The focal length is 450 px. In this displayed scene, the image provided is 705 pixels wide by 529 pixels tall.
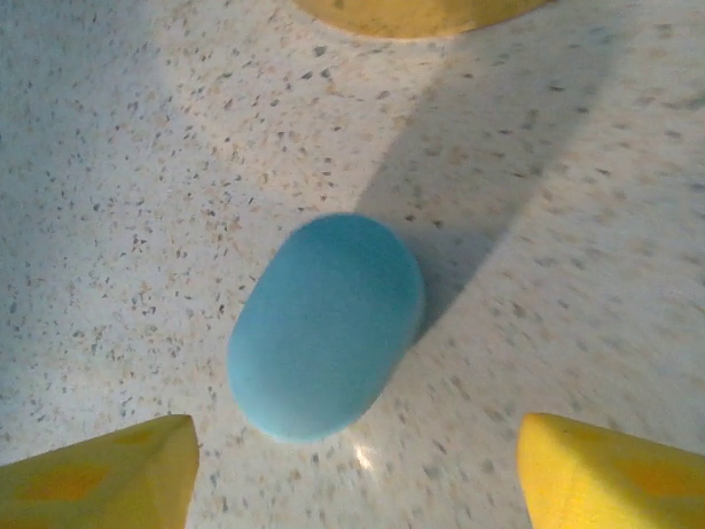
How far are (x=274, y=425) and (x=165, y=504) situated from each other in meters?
0.03

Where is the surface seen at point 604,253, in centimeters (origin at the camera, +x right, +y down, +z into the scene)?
(6.3, -0.3, 11.2)

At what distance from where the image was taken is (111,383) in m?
0.17

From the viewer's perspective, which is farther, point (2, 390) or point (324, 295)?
point (2, 390)

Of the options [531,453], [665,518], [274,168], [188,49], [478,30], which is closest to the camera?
[665,518]

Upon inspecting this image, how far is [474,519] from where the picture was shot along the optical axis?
0.12 metres

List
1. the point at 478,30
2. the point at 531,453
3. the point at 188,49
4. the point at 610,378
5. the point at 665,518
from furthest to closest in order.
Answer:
the point at 188,49 > the point at 478,30 > the point at 610,378 > the point at 531,453 > the point at 665,518

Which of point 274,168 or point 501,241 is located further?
point 274,168

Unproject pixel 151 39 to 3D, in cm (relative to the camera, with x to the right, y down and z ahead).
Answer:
(-8.2, -9.2, 18.2)

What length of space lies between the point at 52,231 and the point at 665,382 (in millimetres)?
224

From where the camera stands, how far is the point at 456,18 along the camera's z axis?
0.419 feet

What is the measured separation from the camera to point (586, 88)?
118mm

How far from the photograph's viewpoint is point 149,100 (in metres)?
0.18

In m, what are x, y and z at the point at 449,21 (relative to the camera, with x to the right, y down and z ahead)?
(0.028, -0.069, 0.128)

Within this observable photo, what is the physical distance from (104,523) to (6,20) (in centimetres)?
26.5

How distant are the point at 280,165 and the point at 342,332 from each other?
0.07 metres

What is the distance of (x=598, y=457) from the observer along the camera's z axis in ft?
0.23

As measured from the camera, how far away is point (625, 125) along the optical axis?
0.11 metres

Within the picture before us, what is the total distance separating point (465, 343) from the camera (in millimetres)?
122

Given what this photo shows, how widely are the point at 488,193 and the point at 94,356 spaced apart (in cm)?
15.7

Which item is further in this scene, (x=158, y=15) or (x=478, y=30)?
(x=158, y=15)

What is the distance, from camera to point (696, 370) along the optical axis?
0.10 meters
